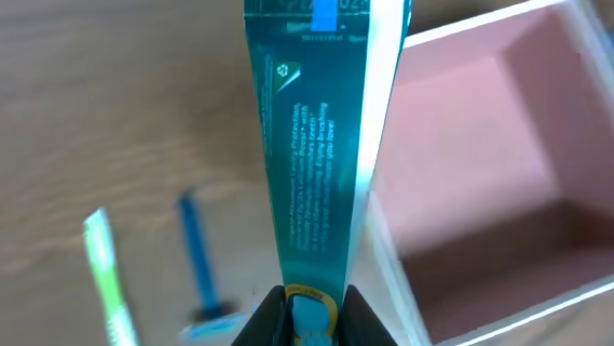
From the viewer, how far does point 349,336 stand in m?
0.069

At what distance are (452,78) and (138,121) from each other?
28.6 cm

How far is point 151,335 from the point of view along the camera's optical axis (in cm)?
28.0

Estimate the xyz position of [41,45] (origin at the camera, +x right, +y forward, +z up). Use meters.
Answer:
(-0.236, 0.309, 0.113)

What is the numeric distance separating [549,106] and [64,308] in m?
0.434

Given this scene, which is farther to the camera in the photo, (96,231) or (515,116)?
(515,116)

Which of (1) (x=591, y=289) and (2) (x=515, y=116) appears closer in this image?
(1) (x=591, y=289)

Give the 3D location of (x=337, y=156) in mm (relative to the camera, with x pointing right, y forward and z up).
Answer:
(5, 60, 3)

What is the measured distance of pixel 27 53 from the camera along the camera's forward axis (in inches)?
12.09

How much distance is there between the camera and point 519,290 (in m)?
0.245

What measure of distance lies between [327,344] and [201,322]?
24.9 cm

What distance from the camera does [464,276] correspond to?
300 mm

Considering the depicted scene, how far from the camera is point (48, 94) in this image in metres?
0.303

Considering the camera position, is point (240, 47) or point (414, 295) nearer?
point (414, 295)

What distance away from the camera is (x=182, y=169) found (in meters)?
0.301

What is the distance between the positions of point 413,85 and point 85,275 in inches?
12.86

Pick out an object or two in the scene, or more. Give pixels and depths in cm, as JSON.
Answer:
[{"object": "green toothbrush", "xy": [110, 292], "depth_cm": 28.2}, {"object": "thin blue razor", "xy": [199, 276], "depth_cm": 28.9}, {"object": "teal tube", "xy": [321, 146], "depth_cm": 6.0}]

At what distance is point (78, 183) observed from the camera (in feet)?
0.962
